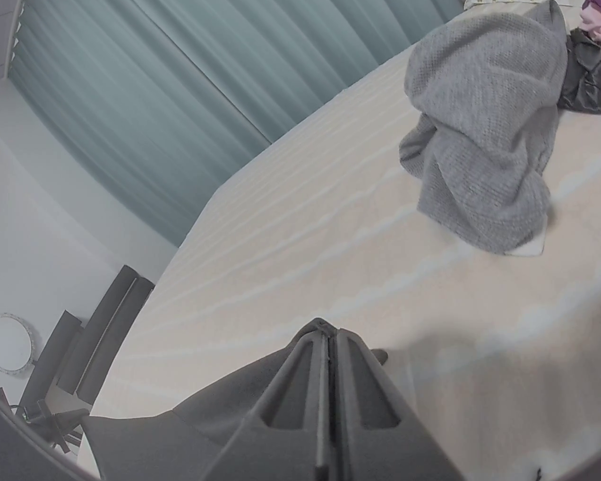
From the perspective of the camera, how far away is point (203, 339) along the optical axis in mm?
373

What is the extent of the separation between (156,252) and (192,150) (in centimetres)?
125.9

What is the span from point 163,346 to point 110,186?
7.711ft

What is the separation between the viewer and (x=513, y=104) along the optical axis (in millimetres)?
118

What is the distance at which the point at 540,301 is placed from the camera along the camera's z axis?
10.8 cm

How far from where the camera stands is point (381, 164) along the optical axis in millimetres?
326

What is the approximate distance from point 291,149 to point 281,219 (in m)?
0.41

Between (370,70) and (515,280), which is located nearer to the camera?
(515,280)

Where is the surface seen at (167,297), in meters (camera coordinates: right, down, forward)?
(-0.400, 0.176, 0.694)

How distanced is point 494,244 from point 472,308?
0.150ft

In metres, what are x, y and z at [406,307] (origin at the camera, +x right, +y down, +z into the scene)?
(0.081, 0.054, 0.179)

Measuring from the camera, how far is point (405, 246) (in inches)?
8.41

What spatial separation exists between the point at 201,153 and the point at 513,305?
1811mm

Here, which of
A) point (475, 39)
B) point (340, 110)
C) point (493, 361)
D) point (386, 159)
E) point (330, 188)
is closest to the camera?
point (493, 361)

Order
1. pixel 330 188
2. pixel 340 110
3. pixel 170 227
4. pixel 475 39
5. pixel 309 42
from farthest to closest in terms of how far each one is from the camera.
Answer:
pixel 170 227 > pixel 309 42 > pixel 340 110 > pixel 330 188 > pixel 475 39

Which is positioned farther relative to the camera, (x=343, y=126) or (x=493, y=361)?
(x=343, y=126)

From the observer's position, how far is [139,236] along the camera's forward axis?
2.25m

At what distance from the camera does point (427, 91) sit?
6.74 inches

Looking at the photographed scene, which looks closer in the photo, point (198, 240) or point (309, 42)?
point (198, 240)

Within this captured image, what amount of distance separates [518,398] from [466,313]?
0.210ft

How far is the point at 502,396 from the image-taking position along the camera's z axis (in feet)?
0.32

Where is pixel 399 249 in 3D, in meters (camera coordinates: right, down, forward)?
(0.092, 0.009, 0.217)

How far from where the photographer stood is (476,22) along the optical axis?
127 mm
